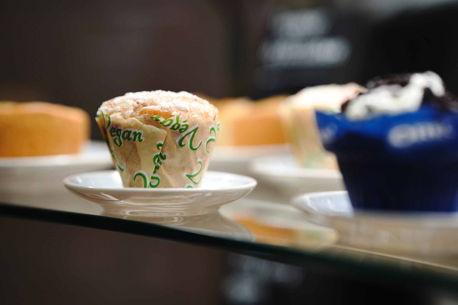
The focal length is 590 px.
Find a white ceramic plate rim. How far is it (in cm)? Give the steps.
Position in the image: (159, 190)
Opposite edges: (63, 182), (255, 185)
Span in pixels = √((255 - 63)² + (185 - 182)²) = 192 px
Physical span ≈ 12.7 cm
Distance from the camera = focal length × physical span / span in pixels = 590 × 12.7 / 192 = 39.0 cm
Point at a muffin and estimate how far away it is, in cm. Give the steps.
Position in the image: (160, 137)
Opposite edges: (98, 124), (212, 147)
Span in pixels = √((212 - 98)² + (147 - 124)²) = 116 px
Physical span ≈ 8.1 cm
Distance from the camera = focal length × physical span / span in pixels = 590 × 8.1 / 116 = 41.2 cm
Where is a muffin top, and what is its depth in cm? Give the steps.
Position in the image: (159, 105)
Opposite edges: (101, 104), (217, 109)
Span in pixels = √((217 - 101)² + (109 - 104)²) = 116 px
Physical span ≈ 8.1 cm
Distance from the camera = focal length × physical span / span in pixels = 590 × 8.1 / 116 = 41.2 cm
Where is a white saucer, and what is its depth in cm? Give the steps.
Position in the image: (158, 197)
Opposite edges: (63, 184), (248, 193)
Span in pixels = √((248 - 63)² + (193 - 184)²) = 185 px
Physical span ≈ 12.2 cm
Distance from the camera = focal length × physical span / span in pixels = 590 × 12.2 / 185 = 38.9 cm
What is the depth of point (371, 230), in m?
0.381
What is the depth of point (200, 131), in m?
0.421
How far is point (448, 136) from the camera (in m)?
0.386
